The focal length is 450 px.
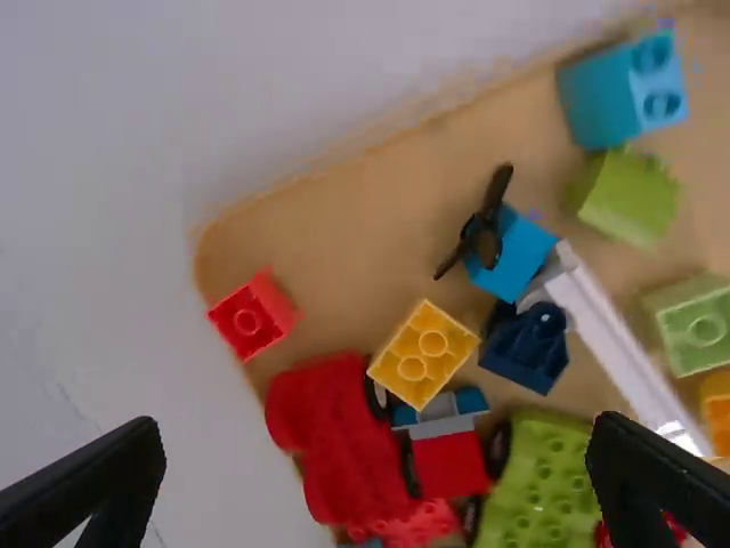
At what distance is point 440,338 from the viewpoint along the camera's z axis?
0.21 metres

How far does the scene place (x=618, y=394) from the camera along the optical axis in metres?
0.22

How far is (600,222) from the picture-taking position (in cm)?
17.1

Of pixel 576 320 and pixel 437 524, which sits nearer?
pixel 576 320

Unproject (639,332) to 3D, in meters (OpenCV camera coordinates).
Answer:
(0.125, 0.026, 0.209)

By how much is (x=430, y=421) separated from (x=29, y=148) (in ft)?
0.87

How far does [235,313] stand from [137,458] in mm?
145

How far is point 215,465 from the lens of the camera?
291mm

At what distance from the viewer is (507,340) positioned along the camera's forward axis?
0.631ft

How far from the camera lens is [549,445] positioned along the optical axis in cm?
21.2

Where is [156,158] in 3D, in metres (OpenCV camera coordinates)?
(-0.115, -0.064, 0.234)

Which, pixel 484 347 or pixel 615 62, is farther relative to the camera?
pixel 484 347

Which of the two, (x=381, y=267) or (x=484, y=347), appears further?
(x=381, y=267)

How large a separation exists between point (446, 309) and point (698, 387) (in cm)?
12.0

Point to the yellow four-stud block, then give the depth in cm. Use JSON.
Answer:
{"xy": [422, 355], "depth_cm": 21.2}

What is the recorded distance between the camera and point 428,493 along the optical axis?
22.4cm

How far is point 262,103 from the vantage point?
0.21 metres

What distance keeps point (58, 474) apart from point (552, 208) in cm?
19.6
